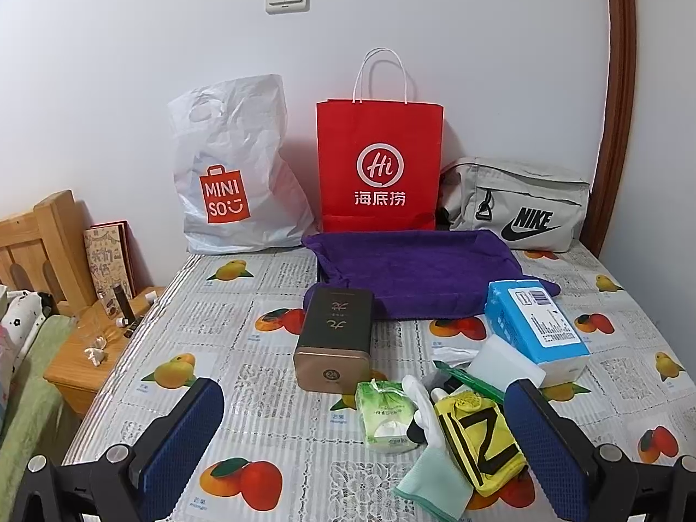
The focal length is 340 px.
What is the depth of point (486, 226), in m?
0.637
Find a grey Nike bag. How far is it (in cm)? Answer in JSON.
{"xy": [520, 206], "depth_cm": 61.3}
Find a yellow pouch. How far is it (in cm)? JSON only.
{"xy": [482, 441], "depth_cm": 27.1}
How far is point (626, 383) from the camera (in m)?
0.353
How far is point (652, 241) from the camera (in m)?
0.574
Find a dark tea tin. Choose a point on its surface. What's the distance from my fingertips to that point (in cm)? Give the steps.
Where the fingertips would meet: pixel (364, 372), depth ≈ 13.1 cm
Dark tea tin: pixel (335, 340), depth ≈ 35.1 cm
Forward = object depth − fingertip depth = 35.1 − 13.1 = 22.0 cm
Right of the fingertips ≈ -3.1 cm
Down from the fingertips ≈ 2.3 cm
Distance = √(forward² + right² + down²) = √(22.0² + (-3.1)² + 2.3²) = 22.3 cm
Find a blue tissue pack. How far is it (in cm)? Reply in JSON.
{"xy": [534, 329], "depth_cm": 37.1}
